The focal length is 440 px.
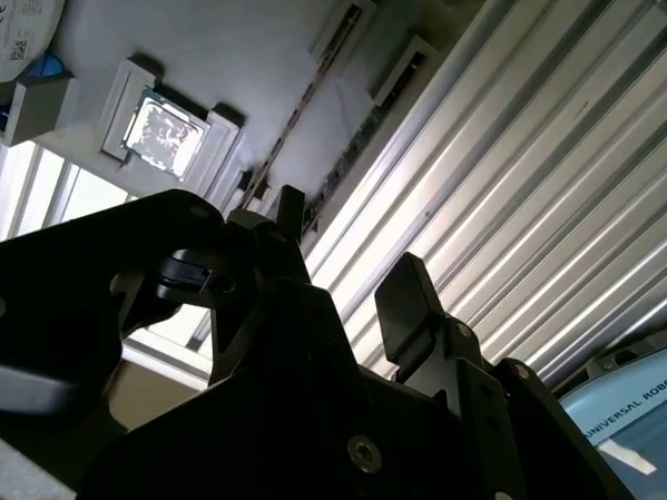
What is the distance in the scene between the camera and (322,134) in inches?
9.54

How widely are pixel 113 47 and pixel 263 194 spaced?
10.6 cm

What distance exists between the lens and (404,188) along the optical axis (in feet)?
0.871

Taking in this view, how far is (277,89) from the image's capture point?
0.231 m

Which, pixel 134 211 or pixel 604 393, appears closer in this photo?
pixel 134 211

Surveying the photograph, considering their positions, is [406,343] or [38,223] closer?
[406,343]

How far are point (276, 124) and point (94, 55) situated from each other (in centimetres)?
9.8

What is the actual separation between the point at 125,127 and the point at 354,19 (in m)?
0.130

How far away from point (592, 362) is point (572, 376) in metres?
0.026

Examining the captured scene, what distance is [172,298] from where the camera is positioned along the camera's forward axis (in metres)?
0.097

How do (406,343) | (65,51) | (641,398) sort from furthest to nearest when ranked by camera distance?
(641,398), (65,51), (406,343)

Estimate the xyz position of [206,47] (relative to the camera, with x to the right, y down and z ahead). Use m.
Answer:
(-0.064, -0.103, 0.222)

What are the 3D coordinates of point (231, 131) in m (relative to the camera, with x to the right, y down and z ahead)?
(-0.054, -0.062, 0.232)

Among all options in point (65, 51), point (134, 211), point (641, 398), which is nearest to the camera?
point (134, 211)

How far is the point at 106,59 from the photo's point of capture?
0.224 metres

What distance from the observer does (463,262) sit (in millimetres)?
290

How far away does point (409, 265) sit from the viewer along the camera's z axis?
14.6 cm

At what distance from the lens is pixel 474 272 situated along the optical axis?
293mm

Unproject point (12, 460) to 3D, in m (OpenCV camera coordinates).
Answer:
(-0.042, 0.028, 0.057)

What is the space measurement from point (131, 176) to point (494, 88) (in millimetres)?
209

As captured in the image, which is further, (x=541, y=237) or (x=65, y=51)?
(x=541, y=237)

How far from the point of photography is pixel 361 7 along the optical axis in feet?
0.636
